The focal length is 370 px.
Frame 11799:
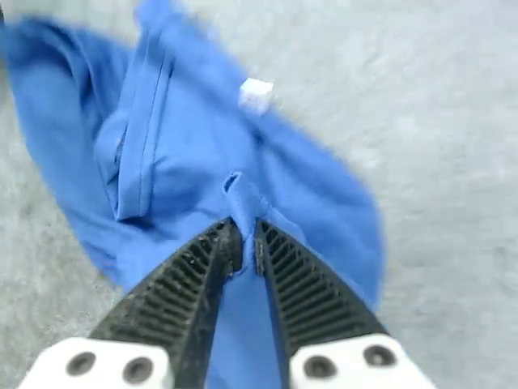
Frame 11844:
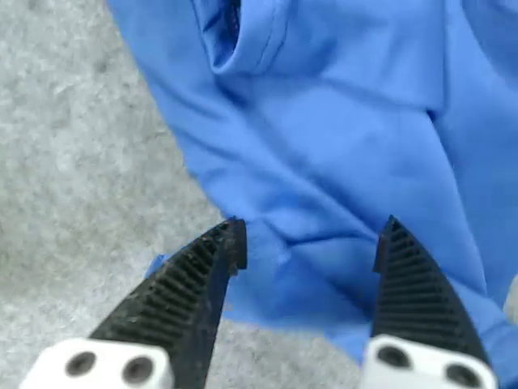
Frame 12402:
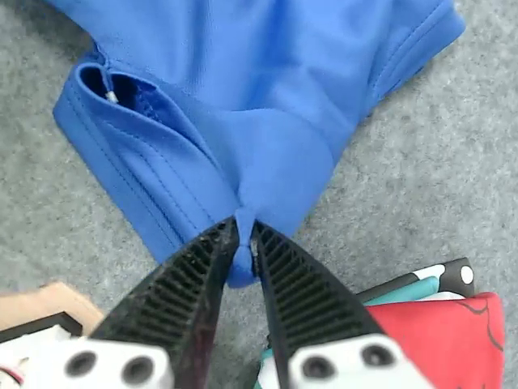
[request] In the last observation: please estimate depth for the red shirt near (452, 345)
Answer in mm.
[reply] 190
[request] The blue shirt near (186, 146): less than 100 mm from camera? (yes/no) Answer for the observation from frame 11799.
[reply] No.
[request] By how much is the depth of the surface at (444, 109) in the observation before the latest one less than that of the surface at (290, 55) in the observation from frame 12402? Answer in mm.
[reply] 33
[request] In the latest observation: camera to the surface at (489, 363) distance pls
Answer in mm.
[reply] 203
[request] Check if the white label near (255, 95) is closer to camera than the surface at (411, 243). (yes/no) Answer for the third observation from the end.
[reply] Yes.
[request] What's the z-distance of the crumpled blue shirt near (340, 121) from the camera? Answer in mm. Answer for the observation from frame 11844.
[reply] 162
